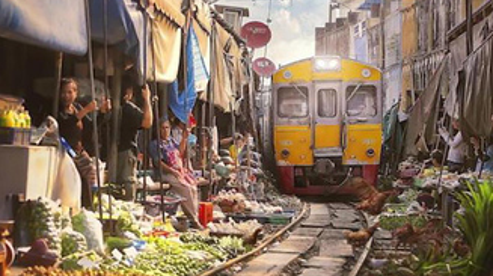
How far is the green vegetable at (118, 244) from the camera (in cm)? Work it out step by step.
Endpoints: (105, 242), (132, 242)
Real size ~ 29.0 cm
Size in the image = 132 - 105 = 27 px
Focal length ~ 750 px
Distance from the camera = focal length * real size / size in the image = 750 * 29.0 / 27 = 805.6 cm
